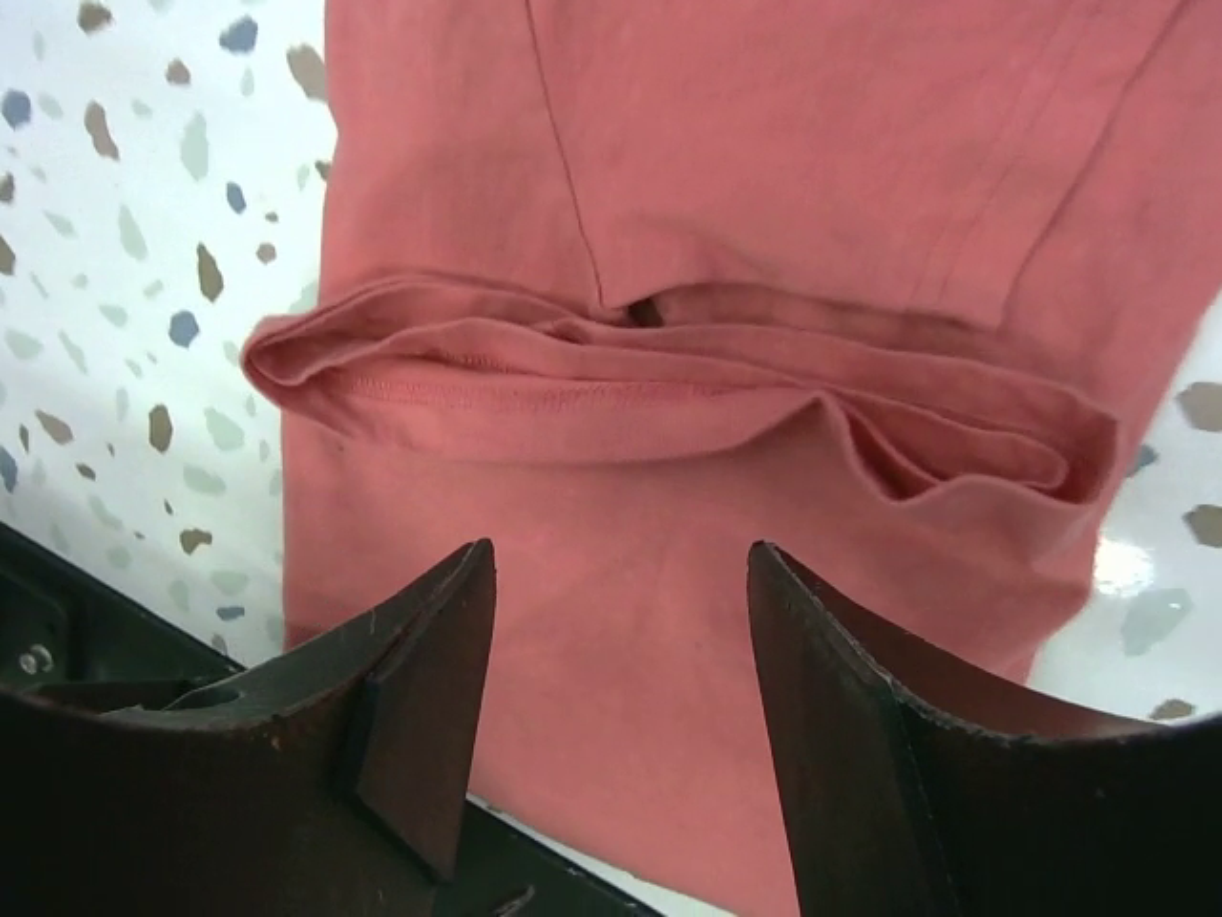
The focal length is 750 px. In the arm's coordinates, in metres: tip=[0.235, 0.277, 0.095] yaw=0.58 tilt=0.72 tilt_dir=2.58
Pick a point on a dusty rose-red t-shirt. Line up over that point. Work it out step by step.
Dusty rose-red t-shirt: at (919, 230)
Going straight down, the gripper lands at: (707, 478)
Offset right in the image ≈ 0.051 m
Offset up in the image ≈ 0.067 m
Image right, in the arm's axes = (cos(yaw), sin(yaw)) = (cos(0.58), sin(0.58)) = (0.836, 0.548)
Image up, in the arm's axes = (-sin(yaw), cos(yaw)) = (-0.548, 0.836)
Move = offset right × image right + offset up × image up = 0.051 × (0.836, 0.548) + 0.067 × (-0.548, 0.836) = (0.006, 0.084) m
New position = tip + move = (0.235, 0.277) + (0.006, 0.084) = (0.241, 0.361) m
Distance to move = √(0.006² + 0.084²) = 0.084 m
Lined up already (within 0.02 m)? 0.084 ≥ 0.02, so no
